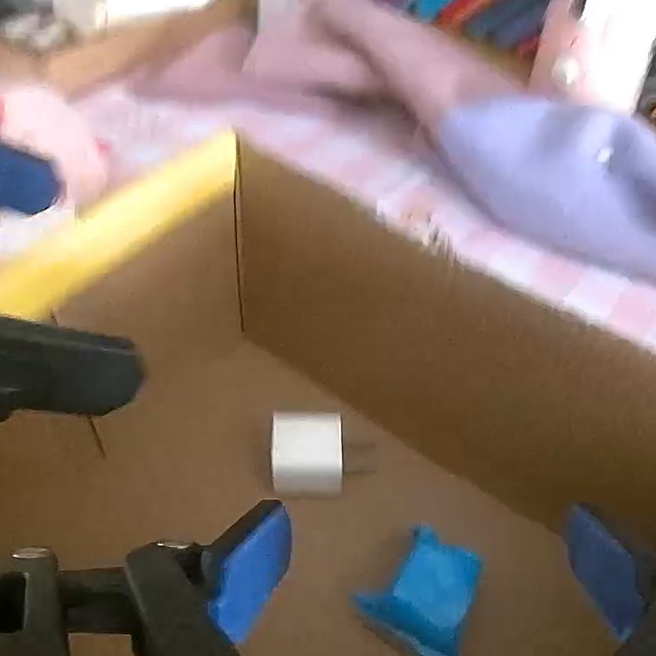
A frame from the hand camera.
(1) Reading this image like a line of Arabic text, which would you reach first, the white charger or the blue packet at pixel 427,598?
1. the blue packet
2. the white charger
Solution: 1
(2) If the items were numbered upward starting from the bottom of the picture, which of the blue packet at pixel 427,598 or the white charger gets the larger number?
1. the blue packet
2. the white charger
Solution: 2
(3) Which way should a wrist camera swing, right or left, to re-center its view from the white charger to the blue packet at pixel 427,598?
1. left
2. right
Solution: 2
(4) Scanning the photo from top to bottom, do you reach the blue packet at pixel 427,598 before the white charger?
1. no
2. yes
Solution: 1
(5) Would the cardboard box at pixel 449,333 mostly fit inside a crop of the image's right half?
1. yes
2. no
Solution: 1
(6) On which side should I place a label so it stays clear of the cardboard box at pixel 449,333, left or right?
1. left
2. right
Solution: 1
